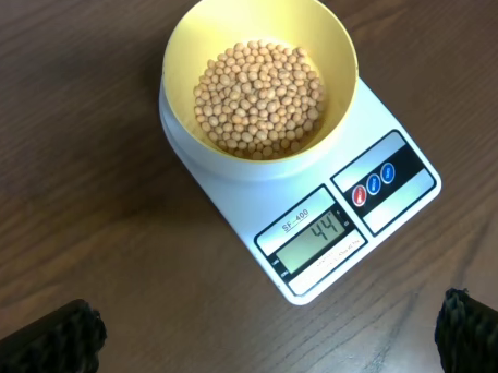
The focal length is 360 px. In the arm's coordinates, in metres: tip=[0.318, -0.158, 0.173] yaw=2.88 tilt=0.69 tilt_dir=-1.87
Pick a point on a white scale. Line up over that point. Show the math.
White scale: at (330, 209)
Going straight down, the gripper lands at: (261, 292)
Offset right in the picture: about 0.051 m
Offset up in the picture: about 0.061 m
Picture right, in the arm's axes = (cos(yaw), sin(yaw)) = (cos(2.88), sin(2.88)) = (-0.966, 0.259)
Picture up, in the arm's axes = (-sin(yaw), cos(yaw)) = (-0.259, -0.966)
Move = offset right * picture right + offset up * picture up = 0.051 * (-0.966, 0.259) + 0.061 * (-0.259, -0.966) = (-0.065, -0.046) m
Target = tip + move = (0.318, -0.158) + (-0.065, -0.046) = (0.253, -0.204) m
Distance to move = sqrt((-0.065)^2 + (-0.046)^2) = 0.080 m
Already lined up (within 0.02 m)? 0.080 >= 0.02, so no
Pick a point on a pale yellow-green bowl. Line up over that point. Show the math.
Pale yellow-green bowl: at (227, 20)
Going straight down, the gripper lands at: (261, 292)
Offset right in the picture: about -0.027 m
Offset up in the picture: about 0.182 m
Picture right, in the arm's axes = (cos(yaw), sin(yaw)) = (cos(2.88), sin(2.88)) = (-0.966, 0.259)
Picture up, in the arm's axes = (-sin(yaw), cos(yaw)) = (-0.259, -0.966)
Move = offset right * picture right + offset up * picture up = -0.027 * (-0.966, 0.259) + 0.182 * (-0.259, -0.966) = (-0.021, -0.183) m
Target = tip + move = (0.318, -0.158) + (-0.021, -0.183) = (0.297, -0.341) m
Distance to move = sqrt((-0.021)^2 + (-0.183)^2) = 0.184 m
Already lined up (within 0.02 m)? 0.184 >= 0.02, so no
